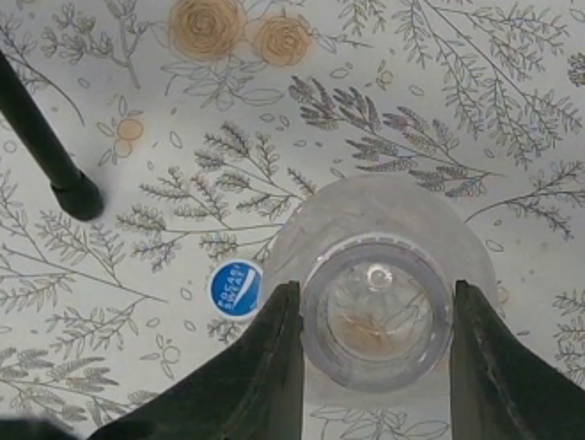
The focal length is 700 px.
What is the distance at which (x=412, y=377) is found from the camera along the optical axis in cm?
15.3

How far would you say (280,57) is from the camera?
35.3 cm

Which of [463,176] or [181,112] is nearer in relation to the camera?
[463,176]

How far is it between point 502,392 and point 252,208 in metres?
0.266

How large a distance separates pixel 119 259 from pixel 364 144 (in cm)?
13.2

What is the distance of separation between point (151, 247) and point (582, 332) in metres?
0.210

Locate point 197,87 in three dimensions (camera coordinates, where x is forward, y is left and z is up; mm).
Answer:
(358, 47, 66)

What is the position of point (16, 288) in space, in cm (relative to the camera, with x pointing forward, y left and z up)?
(36.1, 13.3, -3.3)

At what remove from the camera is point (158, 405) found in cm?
8.6

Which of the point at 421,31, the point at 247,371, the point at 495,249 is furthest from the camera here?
the point at 421,31

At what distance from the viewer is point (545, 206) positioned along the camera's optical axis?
32.0 cm

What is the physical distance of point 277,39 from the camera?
355 millimetres

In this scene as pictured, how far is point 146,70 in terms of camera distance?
1.196 ft

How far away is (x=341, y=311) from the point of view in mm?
156

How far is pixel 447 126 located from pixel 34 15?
0.222m

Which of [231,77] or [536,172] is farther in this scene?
[231,77]

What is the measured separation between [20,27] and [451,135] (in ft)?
0.752

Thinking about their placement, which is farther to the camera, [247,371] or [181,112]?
[181,112]

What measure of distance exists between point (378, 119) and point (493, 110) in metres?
0.057

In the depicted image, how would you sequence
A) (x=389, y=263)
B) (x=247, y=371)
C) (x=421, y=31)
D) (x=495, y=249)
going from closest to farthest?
(x=247, y=371) < (x=389, y=263) < (x=495, y=249) < (x=421, y=31)

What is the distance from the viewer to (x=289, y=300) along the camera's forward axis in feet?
0.429

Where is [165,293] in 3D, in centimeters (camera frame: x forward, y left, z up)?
(34.7, 6.0, -3.5)

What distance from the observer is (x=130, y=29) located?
369 millimetres
